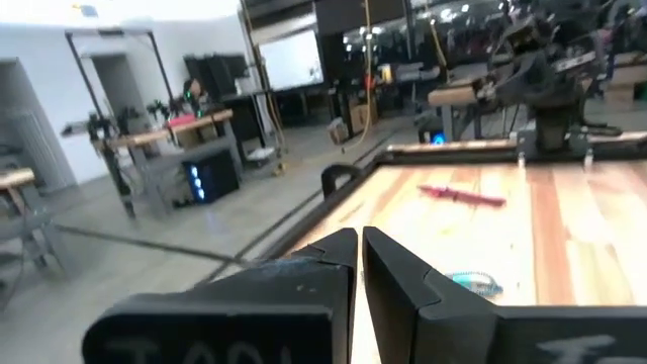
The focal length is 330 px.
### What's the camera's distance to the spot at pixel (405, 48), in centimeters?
Estimated at 423.4 cm.

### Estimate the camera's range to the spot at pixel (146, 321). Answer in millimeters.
About 35 mm.

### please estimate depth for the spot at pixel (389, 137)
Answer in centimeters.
429.7 cm or so.

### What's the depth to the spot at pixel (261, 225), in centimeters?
Roughly 260.5 cm from the viewpoint.

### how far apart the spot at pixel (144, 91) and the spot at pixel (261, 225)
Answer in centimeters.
Around 322.8 cm, point to point.

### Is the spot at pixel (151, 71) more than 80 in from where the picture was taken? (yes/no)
yes

